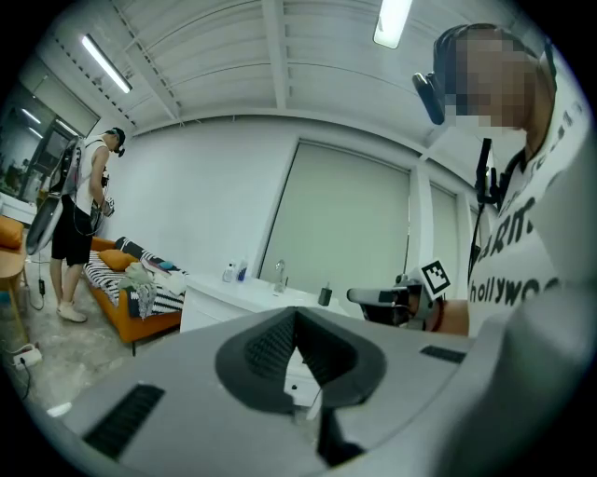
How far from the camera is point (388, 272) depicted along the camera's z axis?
1332mm

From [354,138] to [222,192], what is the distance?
65.76 inches

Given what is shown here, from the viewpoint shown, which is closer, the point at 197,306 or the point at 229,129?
the point at 197,306

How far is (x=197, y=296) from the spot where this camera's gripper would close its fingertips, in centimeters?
85.7

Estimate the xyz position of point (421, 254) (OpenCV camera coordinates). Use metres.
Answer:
(1.275, 0.179, 1.167)

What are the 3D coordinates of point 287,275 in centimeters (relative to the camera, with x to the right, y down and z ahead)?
(-9.3, 37.1, 134.2)

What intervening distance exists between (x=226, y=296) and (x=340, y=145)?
6.520ft

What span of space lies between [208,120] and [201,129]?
232mm

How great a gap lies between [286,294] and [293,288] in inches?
10.24

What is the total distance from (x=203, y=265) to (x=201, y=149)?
155.0cm

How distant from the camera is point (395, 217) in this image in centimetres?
144.3

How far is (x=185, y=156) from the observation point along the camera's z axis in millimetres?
1486

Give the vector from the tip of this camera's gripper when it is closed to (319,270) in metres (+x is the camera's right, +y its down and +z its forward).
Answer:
(0.209, 0.274, 1.237)

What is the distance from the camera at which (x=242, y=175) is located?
1.38 metres

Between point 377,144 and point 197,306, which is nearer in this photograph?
point 197,306

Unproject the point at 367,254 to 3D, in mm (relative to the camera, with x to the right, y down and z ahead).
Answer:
(737, 182, 1369)

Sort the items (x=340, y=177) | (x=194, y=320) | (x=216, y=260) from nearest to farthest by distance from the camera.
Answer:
1. (x=194, y=320)
2. (x=216, y=260)
3. (x=340, y=177)

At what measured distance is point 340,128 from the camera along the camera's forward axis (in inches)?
59.02

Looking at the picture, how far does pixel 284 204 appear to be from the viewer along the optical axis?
4.847 ft

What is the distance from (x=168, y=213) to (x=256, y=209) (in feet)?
3.76

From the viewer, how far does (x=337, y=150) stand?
5.296 feet

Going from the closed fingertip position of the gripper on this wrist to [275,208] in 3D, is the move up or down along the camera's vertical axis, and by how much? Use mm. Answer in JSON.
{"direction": "up", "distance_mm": 357}

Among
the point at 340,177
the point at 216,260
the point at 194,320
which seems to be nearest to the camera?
the point at 194,320

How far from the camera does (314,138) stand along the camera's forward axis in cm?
157.4

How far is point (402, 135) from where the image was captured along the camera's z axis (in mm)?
1255

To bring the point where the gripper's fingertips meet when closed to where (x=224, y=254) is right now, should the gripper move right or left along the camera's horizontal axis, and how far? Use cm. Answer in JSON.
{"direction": "left", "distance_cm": 68.4}
